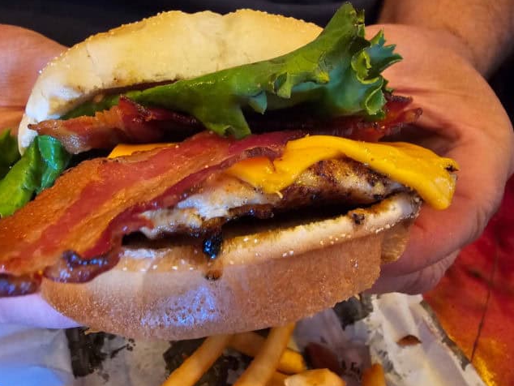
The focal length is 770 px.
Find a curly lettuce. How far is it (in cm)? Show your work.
Pixel: (284, 81)
Opposite edges: (68, 115), (399, 59)
Size in the image = √((399 − 68)² + (115 − 59)²) = 336 px
Physical size ≈ 9.5 cm
Depth = focal length × physical size ÷ size in the image = 770 × 9.5 ÷ 336 = 21.8 cm
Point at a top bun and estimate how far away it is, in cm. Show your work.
Pixel: (160, 55)
Opposite edges: (31, 94), (318, 26)
Size in the image = √((318 − 31)² + (94 − 26)²) = 295 px
Physical size ≈ 9.2 cm
Depth = focal length × physical size ÷ size in the image = 770 × 9.2 ÷ 295 = 24.0 cm
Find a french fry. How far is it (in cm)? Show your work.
Pixel: (255, 345)
Opposite edges: (232, 337), (306, 368)
Size in the image = √((306 − 232)² + (368 − 337)²) = 80 px
Physical size ≈ 3.2 cm
Depth = focal length × physical size ÷ size in the image = 770 × 3.2 ÷ 80 = 30.8 cm
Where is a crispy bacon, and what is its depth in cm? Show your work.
Pixel: (185, 126)
Opposite edges: (32, 129), (418, 116)
Size in the image = √((418 − 32)² + (129 − 116)²) = 386 px
Physical size ≈ 11.8 cm
Depth = focal length × physical size ÷ size in the image = 770 × 11.8 ÷ 386 = 23.5 cm
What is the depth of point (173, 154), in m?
0.217
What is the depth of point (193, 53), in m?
0.237
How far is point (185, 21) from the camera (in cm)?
24.2
